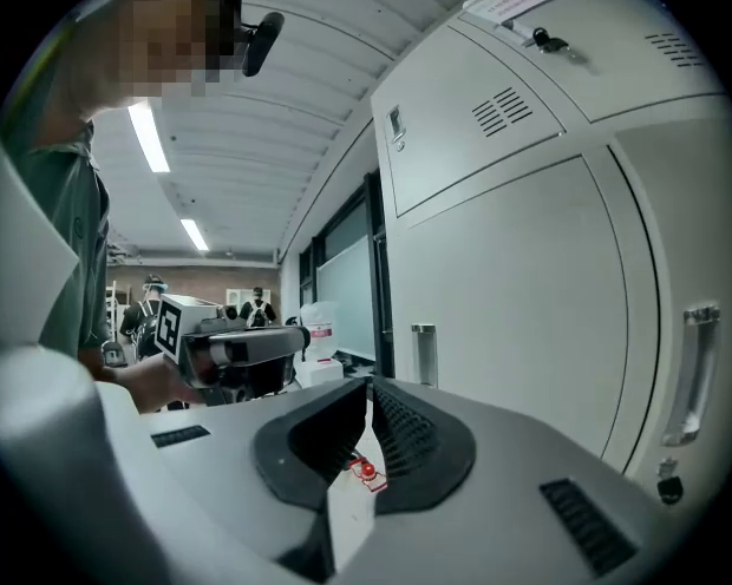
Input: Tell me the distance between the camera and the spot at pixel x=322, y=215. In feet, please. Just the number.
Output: 7.6
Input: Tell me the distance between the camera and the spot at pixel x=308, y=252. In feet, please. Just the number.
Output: 11.4
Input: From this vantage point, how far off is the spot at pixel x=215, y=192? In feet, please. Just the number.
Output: 5.7
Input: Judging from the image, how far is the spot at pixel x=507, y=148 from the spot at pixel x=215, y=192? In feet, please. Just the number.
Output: 9.5
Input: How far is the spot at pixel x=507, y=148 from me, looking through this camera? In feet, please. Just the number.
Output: 0.4
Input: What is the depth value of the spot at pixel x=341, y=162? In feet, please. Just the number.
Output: 4.7
